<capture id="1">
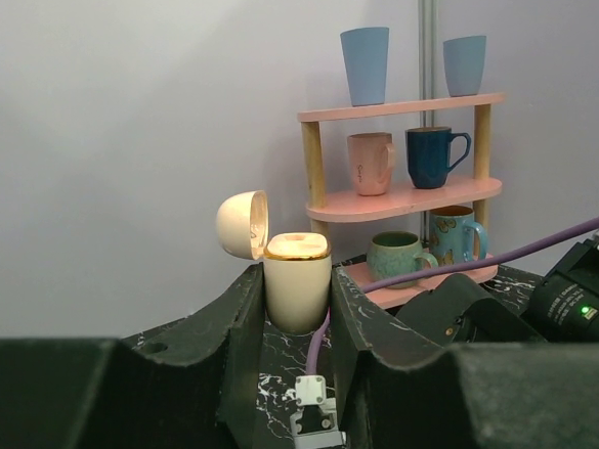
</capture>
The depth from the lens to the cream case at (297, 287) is 0.12 metres.
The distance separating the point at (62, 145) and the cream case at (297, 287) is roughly 0.62 metres.
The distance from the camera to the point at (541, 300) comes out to 0.26 metres.
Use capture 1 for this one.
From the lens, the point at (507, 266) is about 0.85 metres away.
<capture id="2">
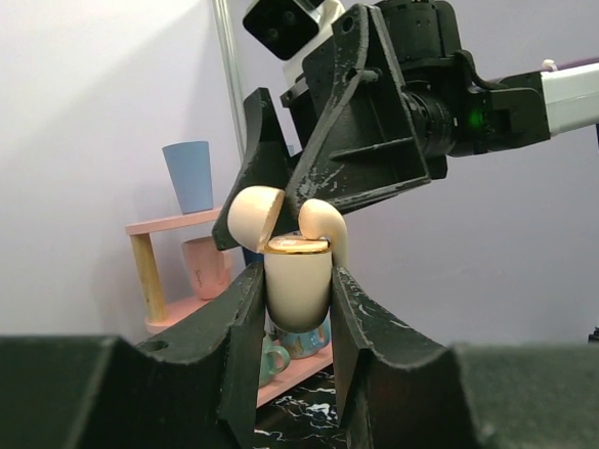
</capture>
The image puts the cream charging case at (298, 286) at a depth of 0.12 metres.
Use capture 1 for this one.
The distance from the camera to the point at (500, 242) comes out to 0.92 metres.
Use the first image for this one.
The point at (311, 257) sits 0.12 metres from the camera.
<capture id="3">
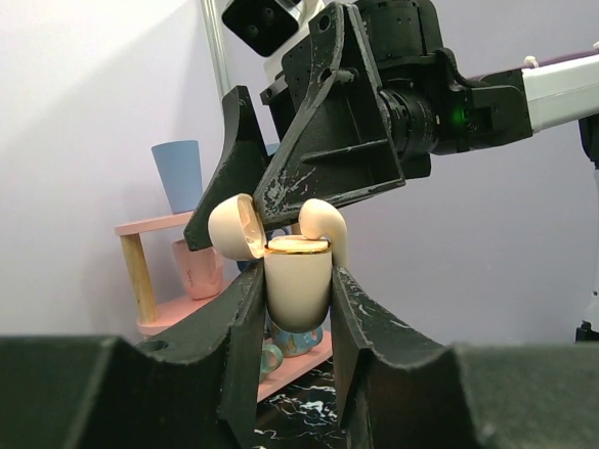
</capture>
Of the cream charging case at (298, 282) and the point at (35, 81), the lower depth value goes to the cream charging case at (298, 282).
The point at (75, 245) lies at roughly 0.71 metres from the camera.
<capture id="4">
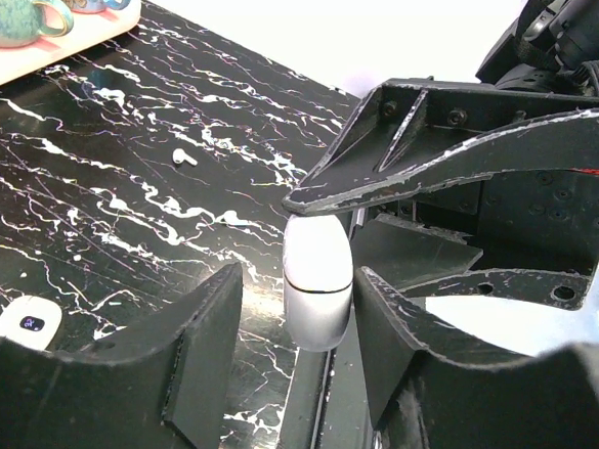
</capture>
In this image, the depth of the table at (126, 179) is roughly 0.49 metres.
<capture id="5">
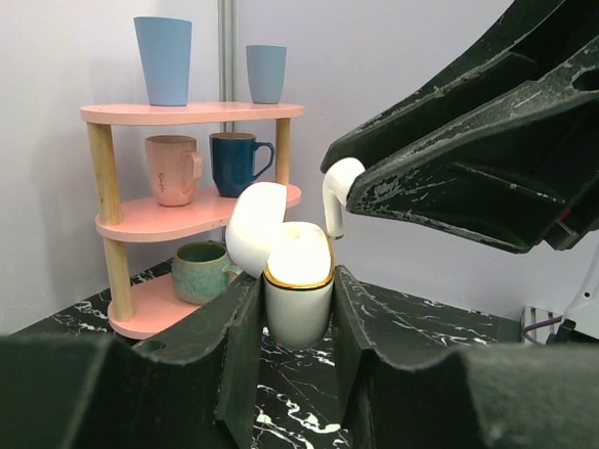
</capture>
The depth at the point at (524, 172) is 0.15 metres.
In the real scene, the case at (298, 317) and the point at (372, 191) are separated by 0.05 metres, point to point.
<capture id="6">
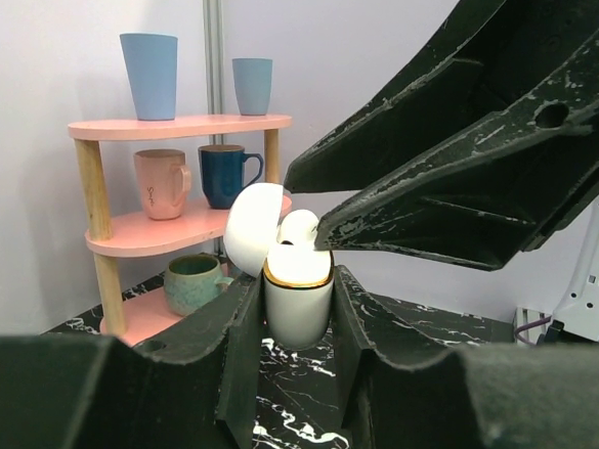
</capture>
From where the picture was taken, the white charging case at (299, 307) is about 0.12 metres away.
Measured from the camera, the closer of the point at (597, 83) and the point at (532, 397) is the point at (532, 397).
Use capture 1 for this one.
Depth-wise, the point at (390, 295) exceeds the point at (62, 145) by 0.11 metres.
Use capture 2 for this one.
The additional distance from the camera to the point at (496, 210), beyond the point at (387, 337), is 0.69 metres.
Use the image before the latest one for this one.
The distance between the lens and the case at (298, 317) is 0.12 metres.
